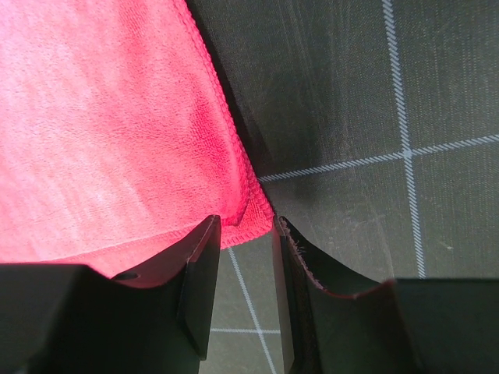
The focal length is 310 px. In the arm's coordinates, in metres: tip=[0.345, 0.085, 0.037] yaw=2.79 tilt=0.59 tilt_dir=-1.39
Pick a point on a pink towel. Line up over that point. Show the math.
Pink towel: pixel (122, 151)
Spot straight below the gripper: (257, 207)
Offset right in the image ~ -0.081 m
Offset up in the image ~ 0.026 m
Image right, in the arm's axes = (cos(yaw), sin(yaw)) = (cos(2.79), sin(2.79)) = (-0.939, 0.344)
Image up, in the arm's axes = (-sin(yaw), cos(yaw)) = (-0.344, -0.939)
Move = offset right * image right + offset up * image up = -0.081 * (-0.939, 0.344) + 0.026 * (-0.344, -0.939) = (0.067, -0.052) m
Target = tip + move = (0.345, 0.085) + (0.067, -0.052) = (0.412, 0.033) m
Length of the move = sqrt(0.067**2 + (-0.052)**2) = 0.085 m
Lined up to begin with (within 0.02 m)? 0.085 >= 0.02, so no
